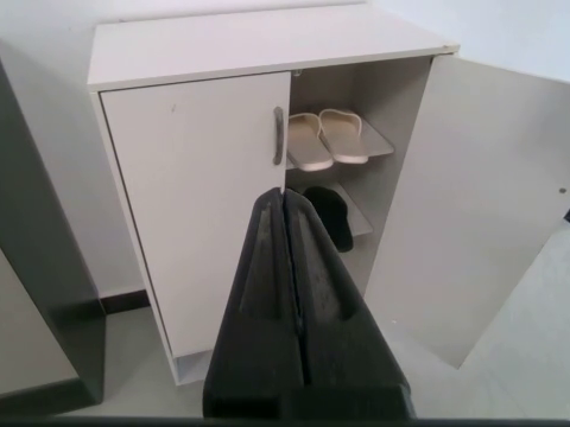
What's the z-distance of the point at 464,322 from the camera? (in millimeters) about 687 mm
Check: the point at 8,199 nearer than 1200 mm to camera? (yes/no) yes
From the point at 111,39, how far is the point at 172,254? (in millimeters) about 305 mm
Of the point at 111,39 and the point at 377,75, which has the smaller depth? the point at 111,39
